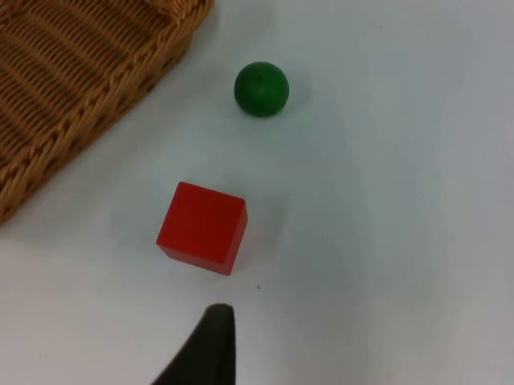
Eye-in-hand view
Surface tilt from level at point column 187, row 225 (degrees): 1
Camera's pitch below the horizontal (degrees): 70
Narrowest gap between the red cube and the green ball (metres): 0.084
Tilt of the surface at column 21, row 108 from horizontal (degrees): 1
